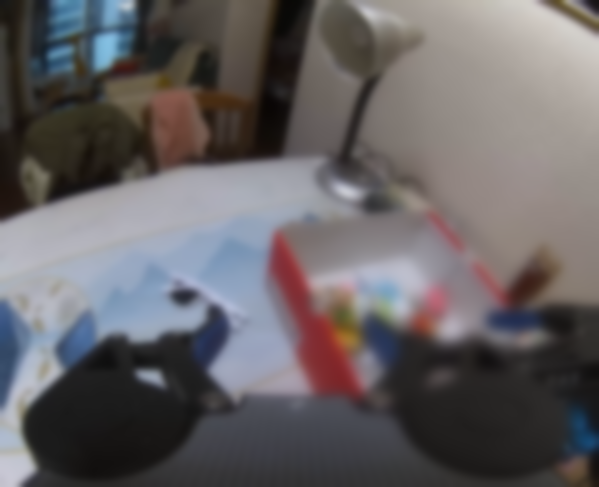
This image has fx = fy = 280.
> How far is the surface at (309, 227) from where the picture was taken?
The camera is 14 in from the surface at (309, 227).
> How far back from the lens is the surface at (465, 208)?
The camera is 25 in from the surface at (465, 208).
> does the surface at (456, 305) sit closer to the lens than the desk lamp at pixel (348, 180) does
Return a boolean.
true
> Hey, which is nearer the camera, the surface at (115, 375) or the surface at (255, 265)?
The surface at (115, 375) is nearer.
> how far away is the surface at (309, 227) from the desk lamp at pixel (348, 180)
Close to 12 in.
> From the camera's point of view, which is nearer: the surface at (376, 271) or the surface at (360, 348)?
The surface at (360, 348) is closer.
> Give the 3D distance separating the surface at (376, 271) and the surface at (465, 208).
My estimate is 15 in.
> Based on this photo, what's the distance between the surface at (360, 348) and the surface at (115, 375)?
Close to 12 in.
